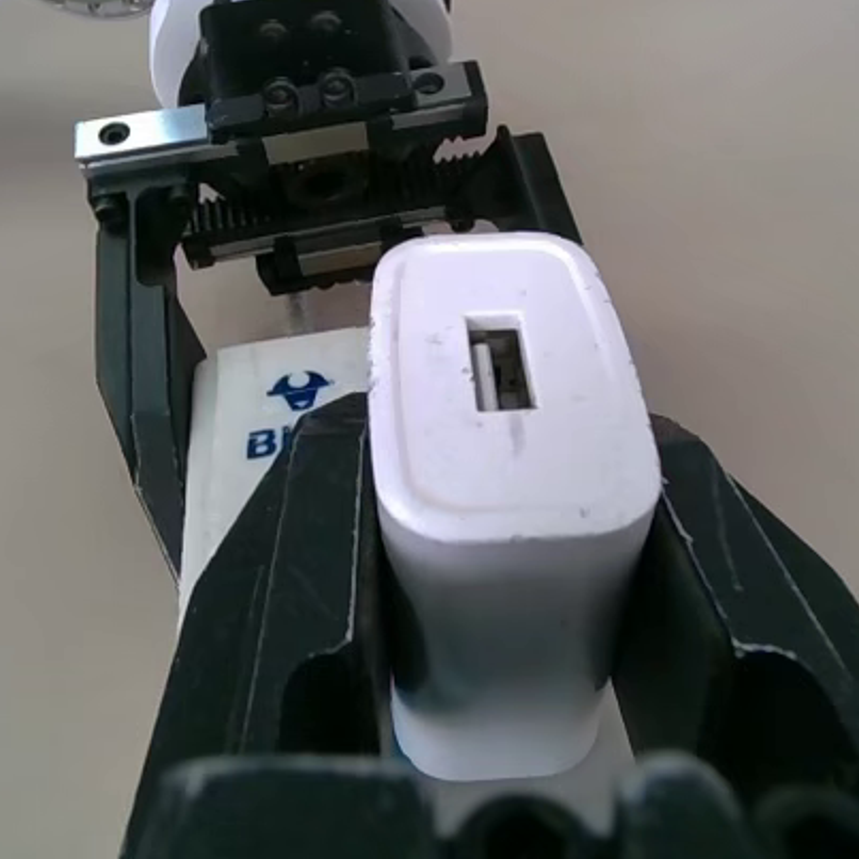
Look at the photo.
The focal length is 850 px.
Q: Can u tell how long the white charger is
A: Roughly 2 inches.
Q: Jaw opening for the white charger?
A: Roughly 1 inch.
Q: What distance is the white charger from the camera at?
A: Roughly 3 inches.
